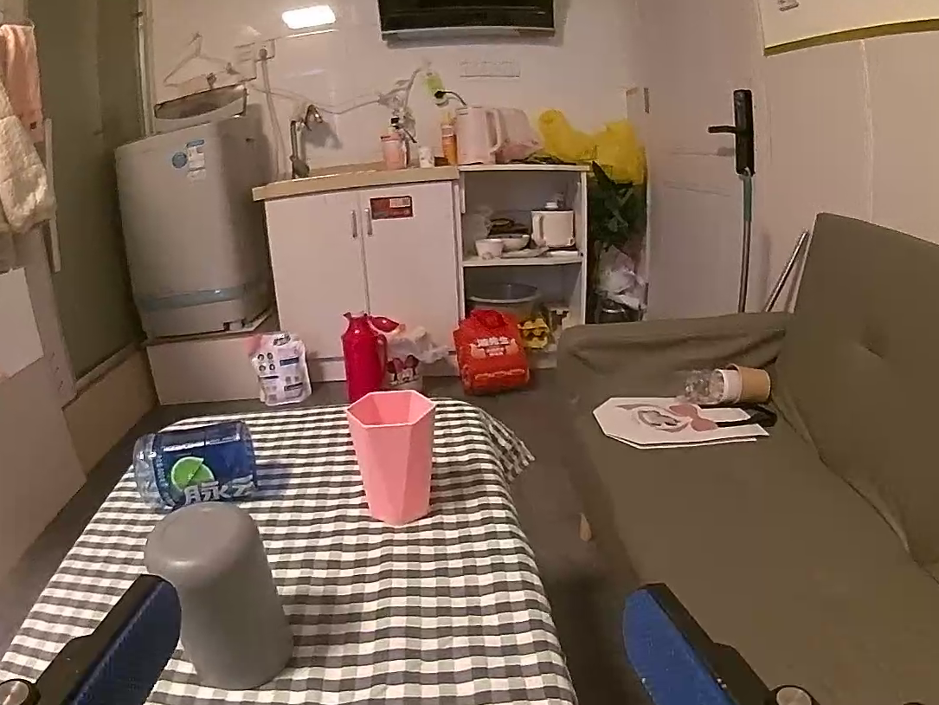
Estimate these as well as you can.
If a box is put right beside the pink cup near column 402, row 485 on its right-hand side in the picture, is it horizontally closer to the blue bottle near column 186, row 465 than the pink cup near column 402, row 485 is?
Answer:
no
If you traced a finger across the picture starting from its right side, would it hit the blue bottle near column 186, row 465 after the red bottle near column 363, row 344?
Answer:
yes
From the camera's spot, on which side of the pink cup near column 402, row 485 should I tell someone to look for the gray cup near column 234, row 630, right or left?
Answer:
left
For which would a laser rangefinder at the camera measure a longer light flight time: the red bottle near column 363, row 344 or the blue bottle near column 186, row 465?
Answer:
the red bottle
